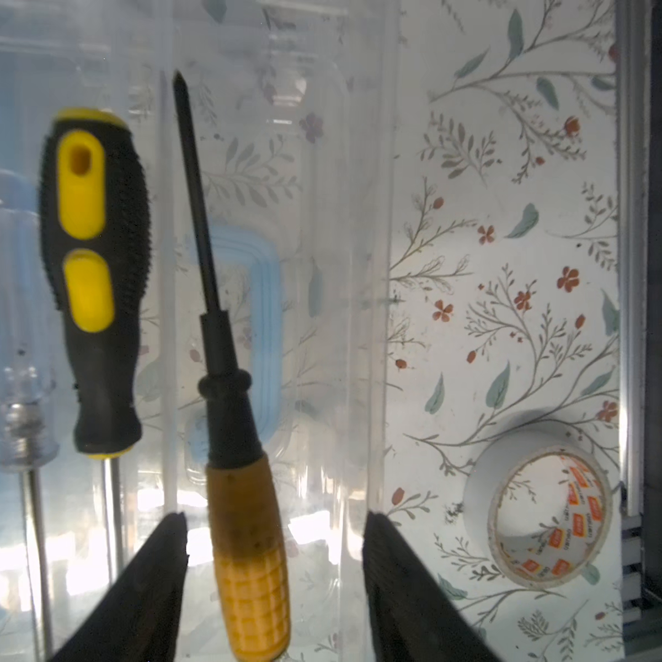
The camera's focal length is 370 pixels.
1. Judging by the image, how wide do you think the tape roll is, in centimetres? Leave out the unit.
8.8
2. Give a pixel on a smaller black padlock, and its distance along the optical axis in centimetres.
Not in this picture.
